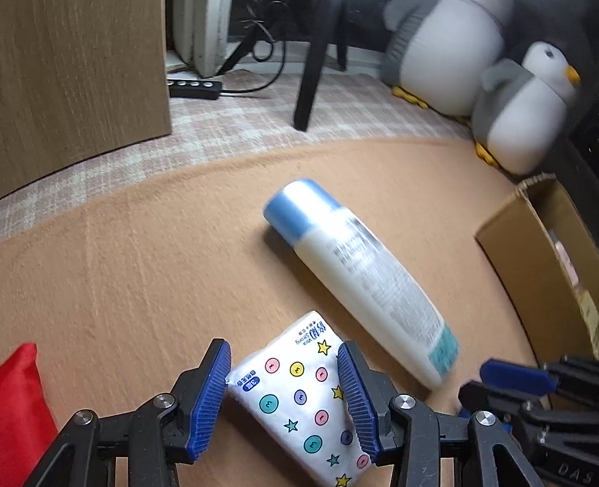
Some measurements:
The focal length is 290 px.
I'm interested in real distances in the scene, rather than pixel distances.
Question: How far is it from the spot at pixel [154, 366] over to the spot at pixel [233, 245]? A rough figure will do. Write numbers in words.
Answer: eight centimetres

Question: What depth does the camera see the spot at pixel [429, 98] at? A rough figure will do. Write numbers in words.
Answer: thirty-three centimetres

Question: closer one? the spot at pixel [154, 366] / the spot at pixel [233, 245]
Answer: the spot at pixel [154, 366]

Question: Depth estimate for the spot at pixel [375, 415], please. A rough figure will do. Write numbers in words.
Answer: seven centimetres

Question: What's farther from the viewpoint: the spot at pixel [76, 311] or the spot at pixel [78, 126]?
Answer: the spot at pixel [78, 126]

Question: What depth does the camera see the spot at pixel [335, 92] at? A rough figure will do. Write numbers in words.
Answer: thirty centimetres

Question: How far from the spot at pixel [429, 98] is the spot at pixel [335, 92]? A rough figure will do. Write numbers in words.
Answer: fourteen centimetres

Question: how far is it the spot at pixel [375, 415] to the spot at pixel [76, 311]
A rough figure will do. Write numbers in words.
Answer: sixteen centimetres

